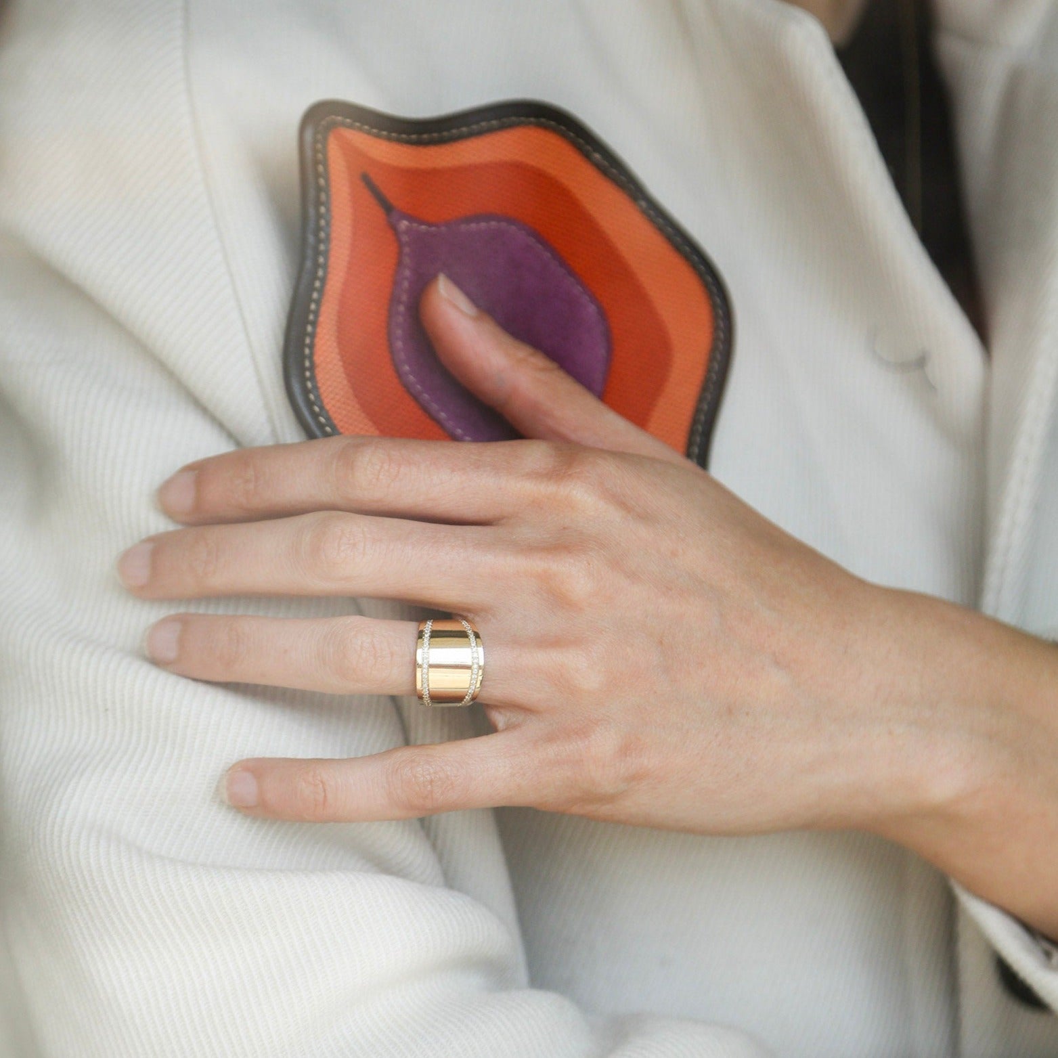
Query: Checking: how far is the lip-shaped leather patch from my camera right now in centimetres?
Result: 36.2 cm.
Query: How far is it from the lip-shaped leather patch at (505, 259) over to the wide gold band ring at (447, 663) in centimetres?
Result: 10.8 cm.
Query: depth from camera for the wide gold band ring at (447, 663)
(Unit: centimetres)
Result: 31.1 cm.
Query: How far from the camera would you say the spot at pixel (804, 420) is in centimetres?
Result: 40.3 cm.
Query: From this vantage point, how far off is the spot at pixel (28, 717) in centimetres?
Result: 31.3 cm.
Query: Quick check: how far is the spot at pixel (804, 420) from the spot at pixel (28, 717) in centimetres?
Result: 21.4 cm.
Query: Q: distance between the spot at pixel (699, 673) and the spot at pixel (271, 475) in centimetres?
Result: 10.5 cm.
